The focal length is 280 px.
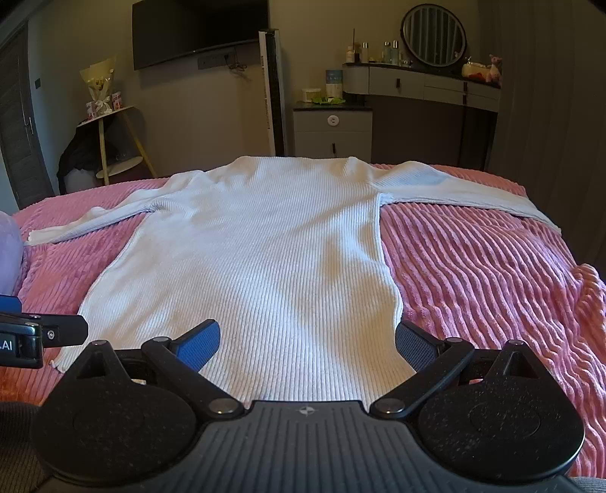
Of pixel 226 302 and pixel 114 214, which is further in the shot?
pixel 114 214

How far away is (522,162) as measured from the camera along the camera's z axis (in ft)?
3.445

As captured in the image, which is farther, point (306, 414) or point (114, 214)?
point (114, 214)

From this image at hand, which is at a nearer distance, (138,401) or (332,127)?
(138,401)

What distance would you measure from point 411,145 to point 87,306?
192.9cm

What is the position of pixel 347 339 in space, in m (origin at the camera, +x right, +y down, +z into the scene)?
(0.036, 0.074, 0.249)

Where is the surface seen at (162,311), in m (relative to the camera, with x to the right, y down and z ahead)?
(-0.156, 0.058, 0.272)

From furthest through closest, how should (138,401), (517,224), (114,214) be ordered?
1. (114,214)
2. (517,224)
3. (138,401)

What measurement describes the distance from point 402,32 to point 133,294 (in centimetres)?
181.1

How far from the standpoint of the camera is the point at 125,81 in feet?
4.683

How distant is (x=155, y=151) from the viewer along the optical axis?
179.7 centimetres

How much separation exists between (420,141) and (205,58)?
1537 millimetres

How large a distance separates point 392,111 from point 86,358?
74.86 inches

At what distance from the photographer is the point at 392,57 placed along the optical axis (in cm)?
122.5

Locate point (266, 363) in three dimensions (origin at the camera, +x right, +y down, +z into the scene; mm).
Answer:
(-35, 89, 226)

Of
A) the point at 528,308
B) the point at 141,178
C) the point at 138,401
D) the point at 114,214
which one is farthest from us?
the point at 141,178

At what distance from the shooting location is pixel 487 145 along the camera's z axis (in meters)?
1.352

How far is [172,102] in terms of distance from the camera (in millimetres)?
1589

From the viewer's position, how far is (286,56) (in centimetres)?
137.7

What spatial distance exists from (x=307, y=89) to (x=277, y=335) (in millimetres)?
1597

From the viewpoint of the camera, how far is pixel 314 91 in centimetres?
143.5

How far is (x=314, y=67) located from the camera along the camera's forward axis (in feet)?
4.627

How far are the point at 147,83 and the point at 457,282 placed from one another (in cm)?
215.6
